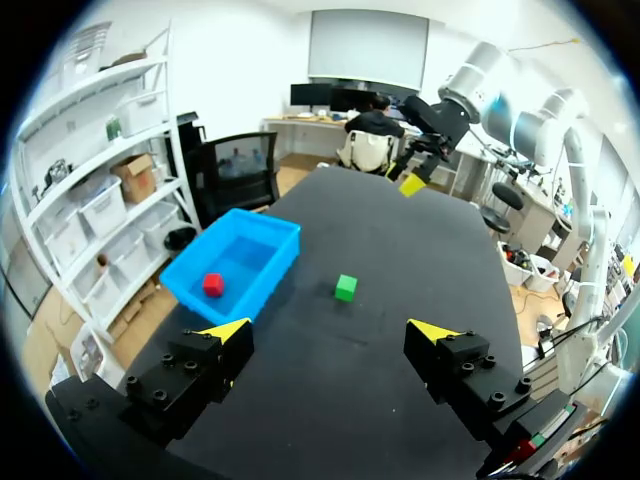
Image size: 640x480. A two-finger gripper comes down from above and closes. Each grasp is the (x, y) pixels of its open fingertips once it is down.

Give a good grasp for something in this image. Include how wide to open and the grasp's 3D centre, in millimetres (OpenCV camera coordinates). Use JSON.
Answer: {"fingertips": [[331, 287], [359, 294]], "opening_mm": 50, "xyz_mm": [29, 82, 364]}

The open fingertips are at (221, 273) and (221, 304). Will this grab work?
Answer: Yes

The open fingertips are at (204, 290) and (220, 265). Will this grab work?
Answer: No

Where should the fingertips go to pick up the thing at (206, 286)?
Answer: [[198, 288], [233, 292]]

